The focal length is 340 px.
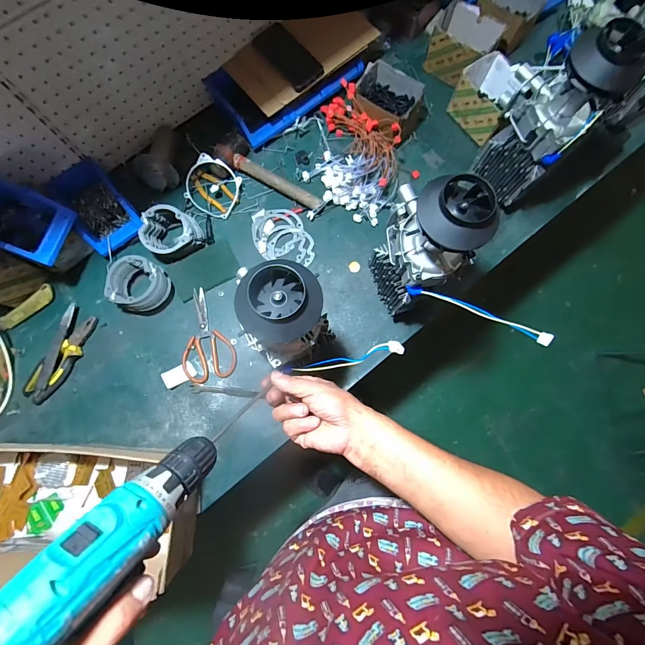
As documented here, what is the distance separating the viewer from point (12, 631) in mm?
189

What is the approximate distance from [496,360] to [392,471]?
1150 millimetres

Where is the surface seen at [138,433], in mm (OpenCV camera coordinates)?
(-372, 224, 684)

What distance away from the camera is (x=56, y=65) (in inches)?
22.90

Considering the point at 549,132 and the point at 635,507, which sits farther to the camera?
the point at 635,507

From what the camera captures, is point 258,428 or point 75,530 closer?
point 75,530

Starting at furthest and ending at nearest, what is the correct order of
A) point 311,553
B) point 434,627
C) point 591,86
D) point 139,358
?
point 139,358 → point 591,86 → point 311,553 → point 434,627

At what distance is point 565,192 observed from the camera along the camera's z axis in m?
0.744

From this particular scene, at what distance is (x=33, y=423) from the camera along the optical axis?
696 mm

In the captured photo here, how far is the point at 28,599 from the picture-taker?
0.200m

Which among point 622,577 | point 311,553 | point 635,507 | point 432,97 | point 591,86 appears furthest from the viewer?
point 635,507

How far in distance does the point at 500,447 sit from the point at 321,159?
128.8 centimetres

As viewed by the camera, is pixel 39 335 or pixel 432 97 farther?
pixel 432 97

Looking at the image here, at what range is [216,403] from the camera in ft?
2.280

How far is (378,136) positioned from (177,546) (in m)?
0.873

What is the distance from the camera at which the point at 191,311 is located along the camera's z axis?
0.731 meters

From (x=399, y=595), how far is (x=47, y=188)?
3.100ft

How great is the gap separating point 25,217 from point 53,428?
43.2 centimetres

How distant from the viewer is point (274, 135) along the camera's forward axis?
0.796 metres

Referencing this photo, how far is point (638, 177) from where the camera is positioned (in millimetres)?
1401

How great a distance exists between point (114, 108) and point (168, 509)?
792mm

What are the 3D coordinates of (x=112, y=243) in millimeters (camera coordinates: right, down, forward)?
(-456, -171, 733)

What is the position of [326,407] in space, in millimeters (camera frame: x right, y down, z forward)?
(5, 103, 411)
